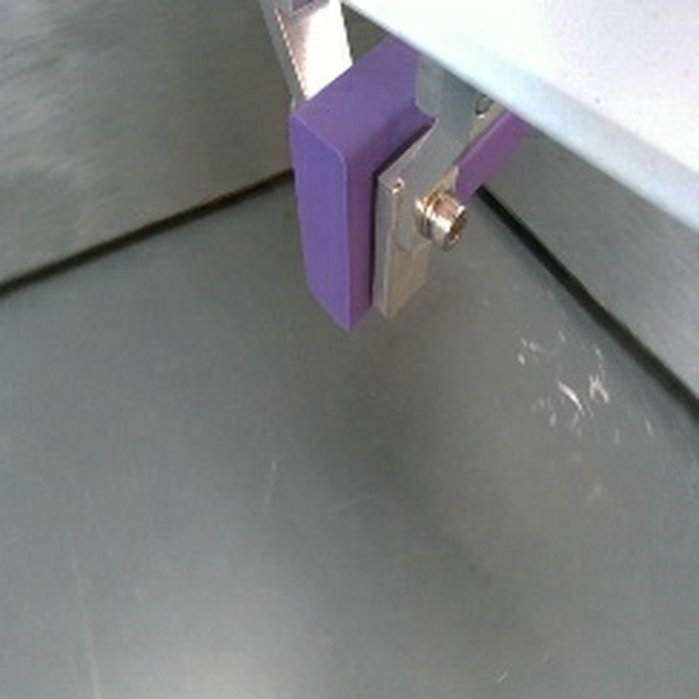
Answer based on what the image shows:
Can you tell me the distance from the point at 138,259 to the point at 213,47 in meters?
0.099

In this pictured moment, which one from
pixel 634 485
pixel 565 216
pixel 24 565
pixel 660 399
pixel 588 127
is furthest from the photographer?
pixel 565 216

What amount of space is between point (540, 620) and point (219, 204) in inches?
8.96

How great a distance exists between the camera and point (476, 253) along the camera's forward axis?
25.7 centimetres

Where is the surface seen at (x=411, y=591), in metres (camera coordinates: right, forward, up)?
(0.022, 0.163, -0.066)

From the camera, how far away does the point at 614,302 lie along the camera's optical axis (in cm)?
22.5

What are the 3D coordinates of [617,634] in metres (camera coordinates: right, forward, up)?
(0.095, 0.160, -0.076)

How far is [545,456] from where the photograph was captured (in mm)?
193

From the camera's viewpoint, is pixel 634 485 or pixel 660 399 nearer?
pixel 634 485

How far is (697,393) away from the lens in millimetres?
200

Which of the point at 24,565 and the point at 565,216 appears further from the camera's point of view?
the point at 565,216

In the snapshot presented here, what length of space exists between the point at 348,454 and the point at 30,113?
20.0cm

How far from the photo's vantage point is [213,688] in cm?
14.4

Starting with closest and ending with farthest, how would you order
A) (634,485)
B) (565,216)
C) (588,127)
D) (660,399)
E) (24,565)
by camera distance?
(588,127), (24,565), (634,485), (660,399), (565,216)

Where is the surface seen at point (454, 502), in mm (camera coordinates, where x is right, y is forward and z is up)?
(42, 181, -46)

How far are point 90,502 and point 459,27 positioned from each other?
0.178 metres

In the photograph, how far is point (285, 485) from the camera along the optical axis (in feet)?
0.592

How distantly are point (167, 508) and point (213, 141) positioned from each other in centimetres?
15.8

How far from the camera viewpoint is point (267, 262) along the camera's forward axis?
0.244 metres

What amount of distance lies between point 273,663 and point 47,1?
250 millimetres

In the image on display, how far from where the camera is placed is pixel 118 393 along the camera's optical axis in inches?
7.77

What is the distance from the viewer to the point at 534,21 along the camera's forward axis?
6.4 cm

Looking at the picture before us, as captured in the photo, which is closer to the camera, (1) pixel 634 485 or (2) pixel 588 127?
(2) pixel 588 127
